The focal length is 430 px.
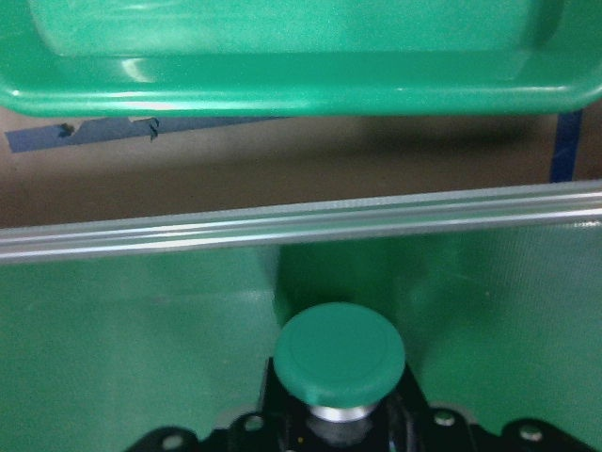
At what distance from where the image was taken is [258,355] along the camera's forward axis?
0.534 ft

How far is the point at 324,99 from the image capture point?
0.163m

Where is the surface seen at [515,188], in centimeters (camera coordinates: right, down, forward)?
(7.4, -1.2, 15.3)

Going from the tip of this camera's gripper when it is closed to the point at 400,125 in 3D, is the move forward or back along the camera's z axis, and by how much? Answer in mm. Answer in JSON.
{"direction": "forward", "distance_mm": 33}

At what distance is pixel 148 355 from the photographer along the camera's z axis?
16.5cm

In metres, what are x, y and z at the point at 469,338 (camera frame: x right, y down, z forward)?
(0.058, 0.041, 0.155)

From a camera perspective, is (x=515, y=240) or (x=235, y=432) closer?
(x=235, y=432)

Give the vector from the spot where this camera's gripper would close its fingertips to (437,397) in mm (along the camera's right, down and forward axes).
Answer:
(40, 7, 8)

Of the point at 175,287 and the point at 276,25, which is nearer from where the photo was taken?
the point at 175,287

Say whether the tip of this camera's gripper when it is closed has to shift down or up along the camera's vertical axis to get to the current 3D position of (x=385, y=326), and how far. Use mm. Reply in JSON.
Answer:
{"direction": "up", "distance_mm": 25}

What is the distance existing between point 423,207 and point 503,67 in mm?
70

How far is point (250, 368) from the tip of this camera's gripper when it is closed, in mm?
33

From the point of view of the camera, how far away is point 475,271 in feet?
0.471

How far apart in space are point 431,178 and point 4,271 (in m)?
0.175

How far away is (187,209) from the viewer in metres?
0.212

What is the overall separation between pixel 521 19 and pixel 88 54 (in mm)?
177

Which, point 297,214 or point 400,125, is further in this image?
point 400,125

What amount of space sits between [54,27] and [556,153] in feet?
0.727

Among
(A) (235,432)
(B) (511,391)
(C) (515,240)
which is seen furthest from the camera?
(B) (511,391)

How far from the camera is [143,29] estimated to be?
17.7 cm

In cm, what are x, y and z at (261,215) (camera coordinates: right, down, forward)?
(-1.6, -0.3, 15.5)

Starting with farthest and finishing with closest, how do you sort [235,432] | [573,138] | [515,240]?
[573,138] > [515,240] > [235,432]

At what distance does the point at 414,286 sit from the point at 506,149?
0.090 metres

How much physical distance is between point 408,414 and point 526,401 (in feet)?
0.242

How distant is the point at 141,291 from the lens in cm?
15.3

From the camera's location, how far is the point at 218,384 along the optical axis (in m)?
0.170

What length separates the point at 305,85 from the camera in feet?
0.540
